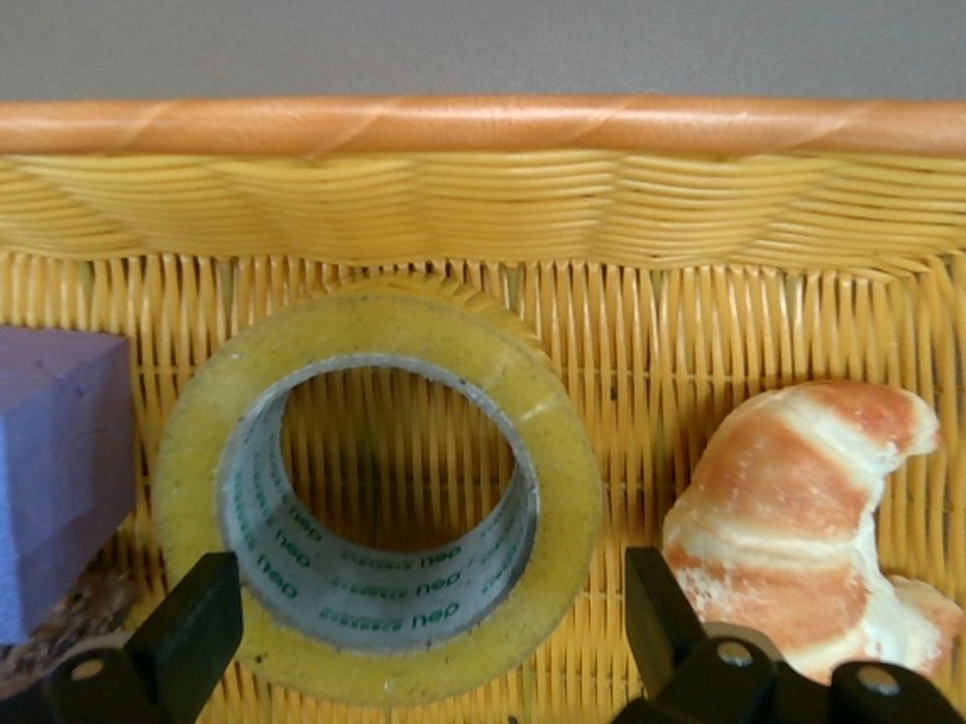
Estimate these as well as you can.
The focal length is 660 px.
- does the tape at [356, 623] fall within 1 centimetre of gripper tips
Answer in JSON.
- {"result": false}
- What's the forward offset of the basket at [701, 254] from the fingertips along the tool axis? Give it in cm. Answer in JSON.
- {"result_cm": 3.4}
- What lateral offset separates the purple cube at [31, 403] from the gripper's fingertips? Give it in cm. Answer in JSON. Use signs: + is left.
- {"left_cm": 9.7}
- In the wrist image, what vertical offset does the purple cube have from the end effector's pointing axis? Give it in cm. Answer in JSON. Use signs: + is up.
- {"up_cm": 4.0}
